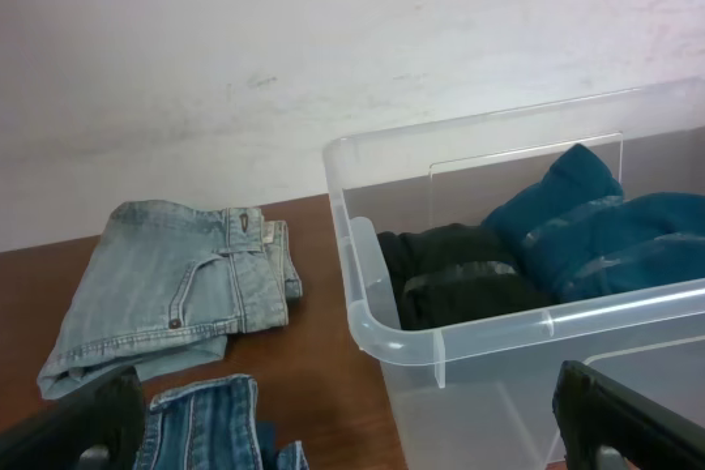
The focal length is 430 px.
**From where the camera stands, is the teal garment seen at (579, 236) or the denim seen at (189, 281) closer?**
The teal garment.

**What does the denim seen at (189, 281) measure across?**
19.9cm.

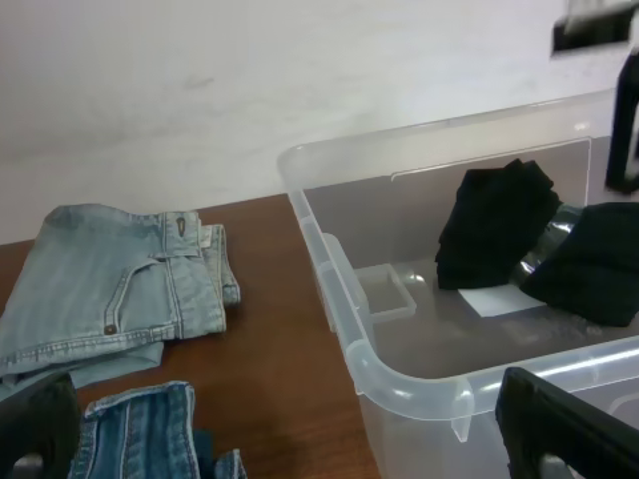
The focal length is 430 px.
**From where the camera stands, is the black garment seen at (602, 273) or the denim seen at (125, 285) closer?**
The black garment.

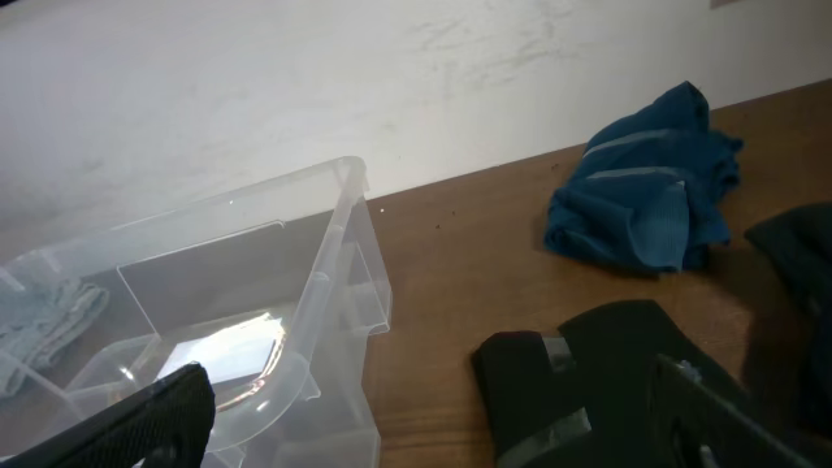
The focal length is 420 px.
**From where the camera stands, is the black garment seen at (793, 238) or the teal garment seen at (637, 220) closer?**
The black garment.

